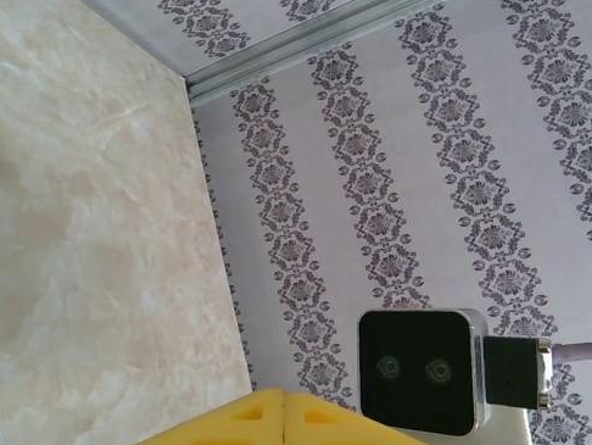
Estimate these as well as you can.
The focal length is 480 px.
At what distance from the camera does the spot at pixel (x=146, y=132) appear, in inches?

Around 22 in.

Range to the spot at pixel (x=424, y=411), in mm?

Looks like 159 mm.

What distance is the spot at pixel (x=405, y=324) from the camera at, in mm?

Approximately 168 mm.

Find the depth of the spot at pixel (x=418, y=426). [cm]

Maybe 16 cm.

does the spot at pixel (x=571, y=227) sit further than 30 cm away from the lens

yep

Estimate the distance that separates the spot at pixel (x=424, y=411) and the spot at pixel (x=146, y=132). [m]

It comes to 0.48 m.

